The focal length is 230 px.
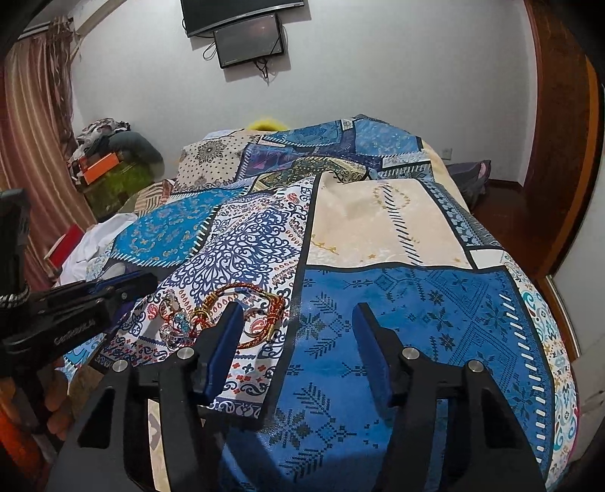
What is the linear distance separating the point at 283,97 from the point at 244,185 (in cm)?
107.6

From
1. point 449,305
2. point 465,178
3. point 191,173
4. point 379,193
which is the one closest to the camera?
point 449,305

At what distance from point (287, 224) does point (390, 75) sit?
55.22 inches

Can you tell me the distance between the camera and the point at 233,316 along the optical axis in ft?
0.34

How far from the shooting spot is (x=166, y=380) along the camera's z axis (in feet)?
0.20

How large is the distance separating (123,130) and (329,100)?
1.48 metres

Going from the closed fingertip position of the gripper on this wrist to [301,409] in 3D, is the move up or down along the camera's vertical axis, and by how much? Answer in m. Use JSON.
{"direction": "down", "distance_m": 0.041}

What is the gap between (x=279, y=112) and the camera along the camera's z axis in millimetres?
1286

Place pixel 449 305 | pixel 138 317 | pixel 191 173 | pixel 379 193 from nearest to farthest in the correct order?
pixel 449 305
pixel 138 317
pixel 379 193
pixel 191 173

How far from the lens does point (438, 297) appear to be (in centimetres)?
15.2

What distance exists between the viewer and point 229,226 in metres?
0.32

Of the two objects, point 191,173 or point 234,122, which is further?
point 234,122

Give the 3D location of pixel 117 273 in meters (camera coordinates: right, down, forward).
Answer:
(-0.257, 0.033, 0.265)

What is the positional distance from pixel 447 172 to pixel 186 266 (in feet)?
2.05

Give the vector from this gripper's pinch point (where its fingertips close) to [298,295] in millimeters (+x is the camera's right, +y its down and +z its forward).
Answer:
(2, -3, 43)

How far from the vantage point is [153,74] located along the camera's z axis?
3.476 feet

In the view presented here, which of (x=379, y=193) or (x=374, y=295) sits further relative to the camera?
(x=379, y=193)

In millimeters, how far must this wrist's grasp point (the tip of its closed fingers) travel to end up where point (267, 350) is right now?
35

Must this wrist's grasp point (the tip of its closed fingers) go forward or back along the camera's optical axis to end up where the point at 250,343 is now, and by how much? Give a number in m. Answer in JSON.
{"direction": "forward", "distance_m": 0.019}

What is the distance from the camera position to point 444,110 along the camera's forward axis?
108.6 cm

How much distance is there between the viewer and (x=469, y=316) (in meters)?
0.14

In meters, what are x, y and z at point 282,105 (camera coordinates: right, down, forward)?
(-0.075, -0.900, 1.248)

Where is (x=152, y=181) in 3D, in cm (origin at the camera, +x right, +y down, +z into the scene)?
(-117.1, -56.8, 161.2)

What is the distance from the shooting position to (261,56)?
0.98 meters

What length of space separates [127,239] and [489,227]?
1642 mm

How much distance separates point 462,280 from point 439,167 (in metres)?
0.47

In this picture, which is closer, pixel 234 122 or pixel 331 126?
pixel 331 126
